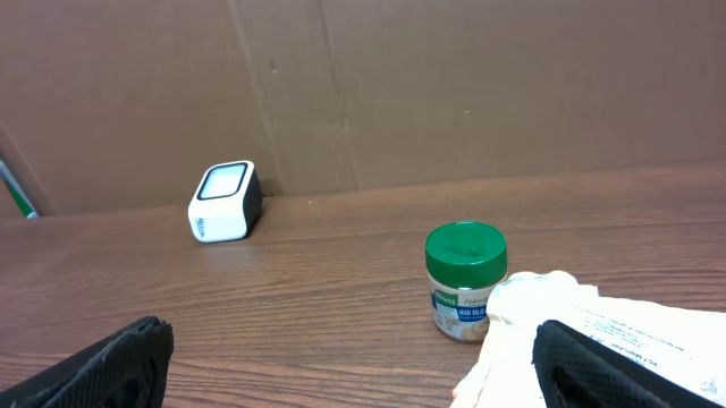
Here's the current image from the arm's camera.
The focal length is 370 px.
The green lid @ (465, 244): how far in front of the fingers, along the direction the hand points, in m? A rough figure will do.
~0.19m

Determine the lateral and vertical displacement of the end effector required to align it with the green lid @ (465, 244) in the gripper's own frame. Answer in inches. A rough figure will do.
3in right; 3in down

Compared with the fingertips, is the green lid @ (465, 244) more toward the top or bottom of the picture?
top

